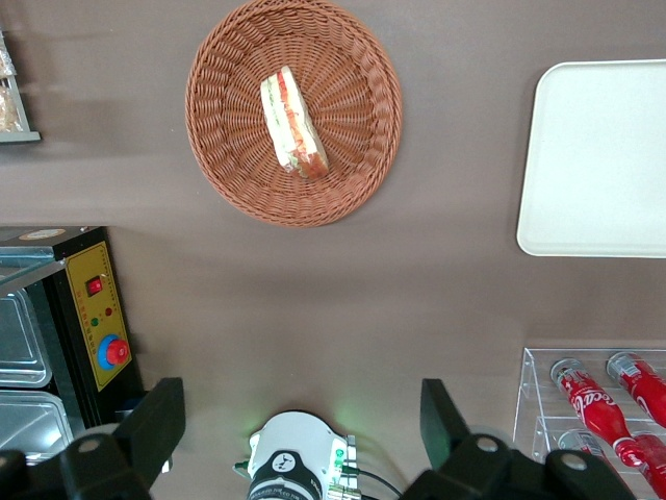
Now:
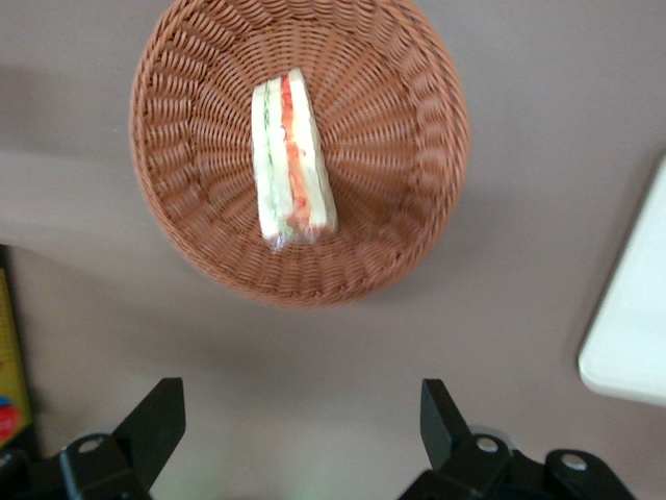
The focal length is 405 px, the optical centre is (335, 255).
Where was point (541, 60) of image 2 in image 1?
[442, 32]
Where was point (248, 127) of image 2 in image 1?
[260, 110]
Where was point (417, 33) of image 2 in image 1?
[355, 29]
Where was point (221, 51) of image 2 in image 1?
[236, 64]
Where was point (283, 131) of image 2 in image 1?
[283, 104]
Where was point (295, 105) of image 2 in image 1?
[287, 87]
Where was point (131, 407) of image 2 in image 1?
[203, 338]
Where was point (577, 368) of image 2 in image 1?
[518, 245]
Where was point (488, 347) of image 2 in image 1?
[451, 240]
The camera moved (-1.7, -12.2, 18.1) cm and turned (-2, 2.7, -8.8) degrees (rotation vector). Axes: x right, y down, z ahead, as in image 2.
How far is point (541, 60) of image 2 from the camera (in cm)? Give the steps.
Same point in image 1: (442, 32)
Lens distortion: small
Corrected for the turn = (442, 32) rotated by (2, -2.7, 8.8) degrees = (458, 34)
Parallax in x = 458 - 541 = -83 px
Pixels from centre = 458 - 335 = 123 px
Depth = (focal length * move right - pixels from centre * move ahead) / parallax = (405 * (-1.7) - 123 * 18.1) / (-83) = (-688.5 - 2226.3) / (-83) = -2914.8 / (-83) = 35.1 cm
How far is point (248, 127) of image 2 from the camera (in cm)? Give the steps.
Same point in image 1: (260, 110)
Lens distortion: small
Corrected for the turn = (260, 110) rotated by (2, -2.7, 8.8) degrees = (264, 81)
Parallax in y = 81 - 127 = -46 px
Pixels from centre = 81 - 255 = -174 px
Depth = (focal length * move down - pixels from centre * move ahead) / parallax = (405 * (-12.2) - (-174) * 18.1) / (-46) = (-4941 - (-3149.4)) / (-46) = -1791.6 / (-46) = 38.9 cm
